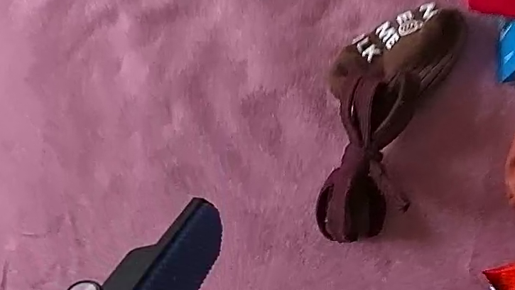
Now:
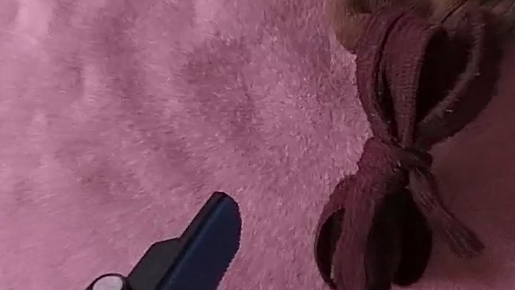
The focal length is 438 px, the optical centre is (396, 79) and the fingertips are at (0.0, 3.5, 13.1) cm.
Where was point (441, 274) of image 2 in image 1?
[394, 234]
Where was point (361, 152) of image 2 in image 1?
[343, 153]
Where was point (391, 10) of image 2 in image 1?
[359, 74]
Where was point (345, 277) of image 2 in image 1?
[333, 225]
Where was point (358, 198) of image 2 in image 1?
[340, 178]
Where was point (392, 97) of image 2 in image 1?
[358, 120]
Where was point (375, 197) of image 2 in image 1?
[350, 178]
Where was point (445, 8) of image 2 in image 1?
[391, 73]
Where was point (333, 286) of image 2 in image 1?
[327, 237]
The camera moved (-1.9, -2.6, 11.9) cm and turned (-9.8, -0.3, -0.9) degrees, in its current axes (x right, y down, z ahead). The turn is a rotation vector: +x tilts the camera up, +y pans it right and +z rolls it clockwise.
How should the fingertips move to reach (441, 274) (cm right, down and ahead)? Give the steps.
Same point in image 1: (394, 234)
Lens distortion: noticeable, but triangulation still works here
With the camera's turn undone = (394, 234) rotated by (9.8, 0.3, 0.9) degrees = (395, 154)
Disparity in y = 154 - 274 = -120 px
Pixels from centre = 154 - 79 = 75 px
Depth = (focal length · move down - pixels from centre · move ahead) / disparity = (438 · (-2.6) - 75 · 11.9) / (-120) = (-1138.8 - 892.5) / (-120) = -2031.3 / (-120) = 16.9 cm
Right of the camera ≈ 1.9 cm
Down from the camera ≈ 8.1 cm
From the fingertips = (right, down, depth) - fingertips = (1.9, 8.1, 16.9) - (0.0, 3.5, 13.1) = (1.9, 4.6, 3.8) cm
Between the fingers? no
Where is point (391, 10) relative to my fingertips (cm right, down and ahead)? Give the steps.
Same point in image 1: (359, 74)
Lens distortion: too large to triangulate
Depth ≈ 14.3 cm
Right of the camera = (x - centre x) · depth / focal length = (391 - 396) · 14.3 / 438 = -0.2 cm
Down from the camera = (y - centre y) · depth / focal length = (10 - 79) · 14.3 / 438 = -2.3 cm
From the fingertips = (right, down, depth) - fingertips = (-0.2, -2.3, 14.3) - (0.0, 3.5, 13.1) = (-0.2, -5.8, 1.2) cm
Between the fingers? no
